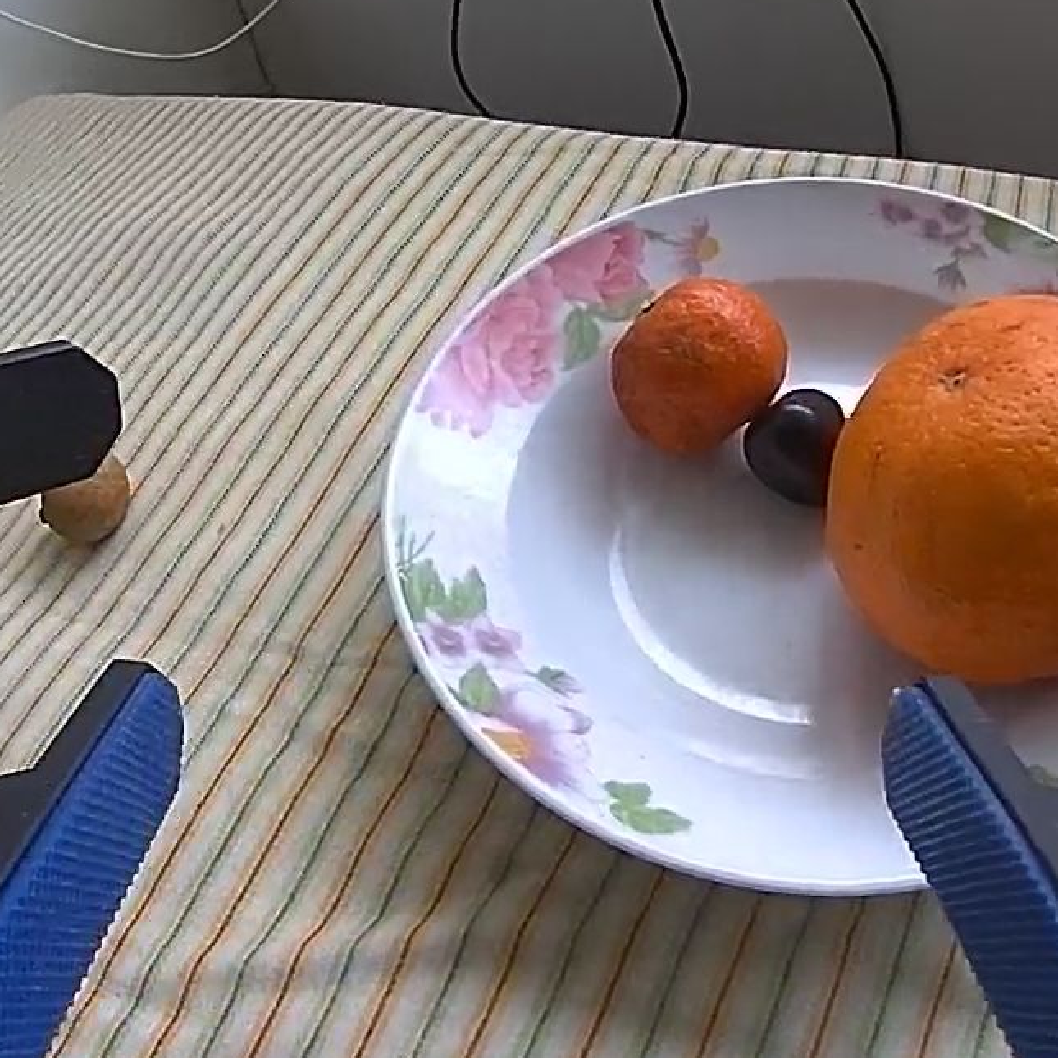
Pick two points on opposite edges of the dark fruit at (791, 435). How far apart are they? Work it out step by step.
Actual size ~ 2.3 cm
Opposite edges: (777, 494), (803, 389)
Size in pixels = sqrt((803 - 777)**2 + (494 - 389)**2) = 108 px
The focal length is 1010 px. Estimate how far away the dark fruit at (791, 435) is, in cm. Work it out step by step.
Depth = focal length * actual size / size in pixels = 1010 * 2.3 / 108 = 21.5 cm
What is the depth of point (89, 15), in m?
0.518
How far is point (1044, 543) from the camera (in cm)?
13.6
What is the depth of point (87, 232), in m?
0.365
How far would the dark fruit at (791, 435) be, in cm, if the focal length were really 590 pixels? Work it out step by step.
Depth = focal length * actual size / size in pixels = 590 * 2.3 / 108 = 12.6 cm
